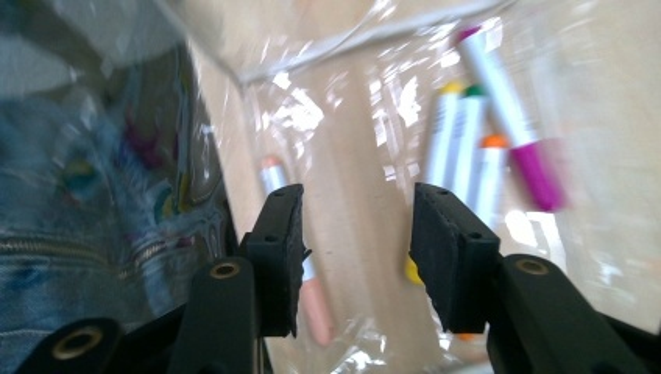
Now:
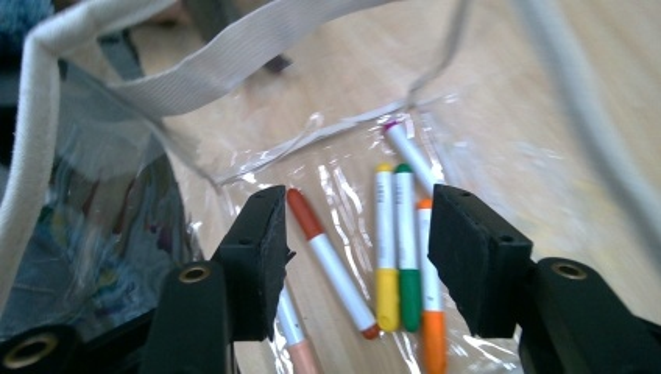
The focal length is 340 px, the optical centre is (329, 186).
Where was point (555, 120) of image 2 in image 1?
out of view
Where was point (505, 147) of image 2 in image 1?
[623, 79]
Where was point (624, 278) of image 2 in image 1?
out of view
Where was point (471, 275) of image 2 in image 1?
on the gripper
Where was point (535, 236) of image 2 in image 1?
[629, 201]
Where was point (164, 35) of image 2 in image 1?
out of view
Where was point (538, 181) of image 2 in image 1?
[655, 132]
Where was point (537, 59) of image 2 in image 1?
out of view
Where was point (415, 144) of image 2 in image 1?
[497, 60]
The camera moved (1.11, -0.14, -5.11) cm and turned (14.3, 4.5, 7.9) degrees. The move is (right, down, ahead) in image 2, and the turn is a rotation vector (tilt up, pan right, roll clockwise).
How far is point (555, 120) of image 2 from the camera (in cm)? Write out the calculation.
Same point in image 1: out of view, so can't triangulate
Depth by eye ≈ 31.3 cm
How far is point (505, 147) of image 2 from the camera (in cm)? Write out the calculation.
Same point in image 1: (623, 79)
Lens distortion: small
Corrected for the turn = (623, 79) rotated by (-14.3, -4.5, -7.9) degrees = (555, 138)
Shift in x = 555 − 505 = 50 px
Pixels from centre = 555 − 329 = 226 px
Depth = (focal length × move right − pixels from centre × move ahead) ÷ shift = (340 × 1.11 − 226 × (-5.11)) ÷ 50 = (377.4 − (-1154.86)) ÷ 50 = 1532.26 ÷ 50 = 30.6 cm
